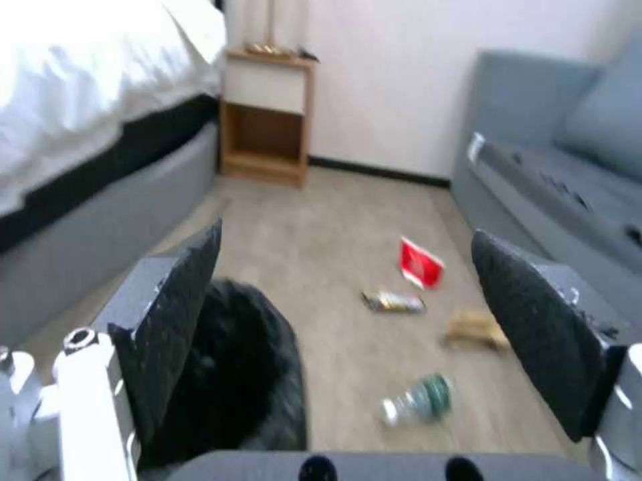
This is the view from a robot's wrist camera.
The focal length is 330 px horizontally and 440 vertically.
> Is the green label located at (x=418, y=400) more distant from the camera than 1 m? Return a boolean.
false
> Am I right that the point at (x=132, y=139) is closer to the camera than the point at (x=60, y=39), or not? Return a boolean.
false
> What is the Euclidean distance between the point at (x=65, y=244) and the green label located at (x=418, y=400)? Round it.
~0.84 m
